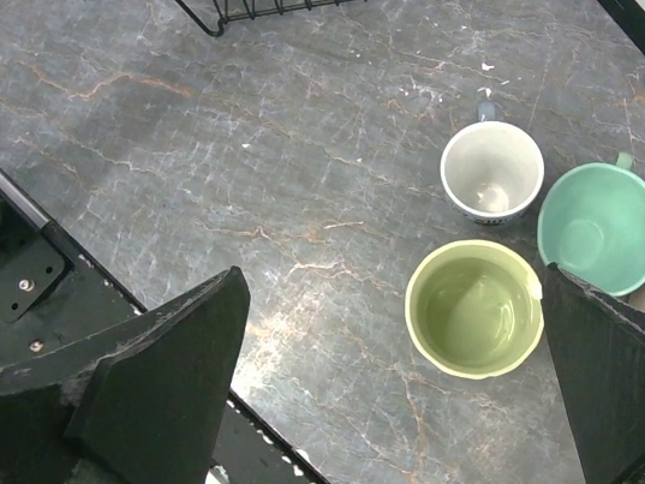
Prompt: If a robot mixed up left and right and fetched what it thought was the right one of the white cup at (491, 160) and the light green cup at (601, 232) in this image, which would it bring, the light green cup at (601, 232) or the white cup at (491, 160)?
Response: the white cup

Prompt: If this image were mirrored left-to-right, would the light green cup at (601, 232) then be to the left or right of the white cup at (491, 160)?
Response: left

